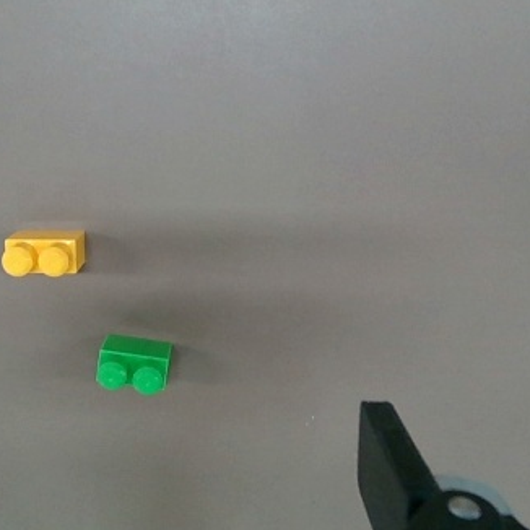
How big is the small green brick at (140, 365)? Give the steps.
Actual span ≈ 6.3 cm
Opposite edges: (99, 359), (169, 370)
Span in the image = √((169 - 99)² + (370 - 359)²) = 71 px
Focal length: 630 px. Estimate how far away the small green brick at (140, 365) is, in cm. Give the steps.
Depth = focal length × actual span / span in the image = 630 × 6.3 / 71 = 55.9 cm
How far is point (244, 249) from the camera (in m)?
0.587
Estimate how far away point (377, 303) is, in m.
0.594
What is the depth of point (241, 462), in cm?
61.8
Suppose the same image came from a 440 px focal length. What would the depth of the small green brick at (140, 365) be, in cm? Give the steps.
Depth = focal length × actual span / span in the image = 440 × 6.3 / 71 = 39.0 cm
